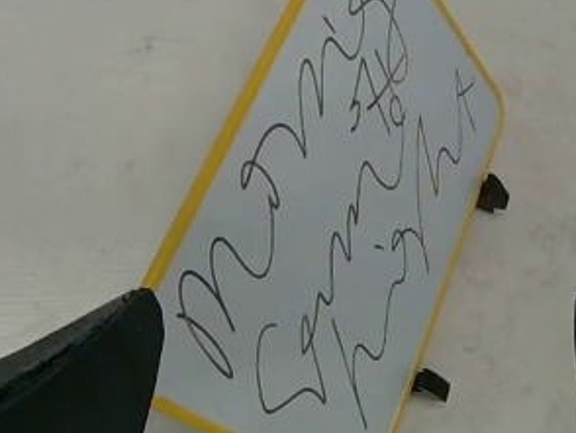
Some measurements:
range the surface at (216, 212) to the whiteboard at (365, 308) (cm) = 12
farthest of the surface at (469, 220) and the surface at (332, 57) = surface at (469, 220)
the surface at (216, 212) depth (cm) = 36
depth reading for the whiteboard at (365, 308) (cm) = 44
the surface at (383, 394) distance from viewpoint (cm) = 46
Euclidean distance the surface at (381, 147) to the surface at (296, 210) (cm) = 8
